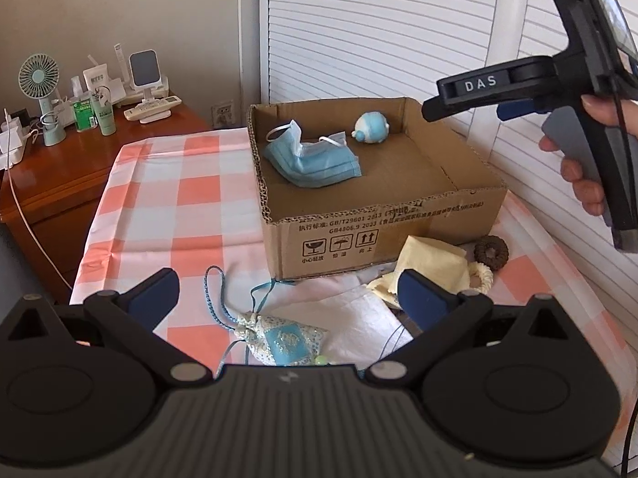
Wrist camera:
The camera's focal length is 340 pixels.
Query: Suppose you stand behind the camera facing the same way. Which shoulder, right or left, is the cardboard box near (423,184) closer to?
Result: right
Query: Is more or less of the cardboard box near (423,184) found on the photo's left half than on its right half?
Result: less
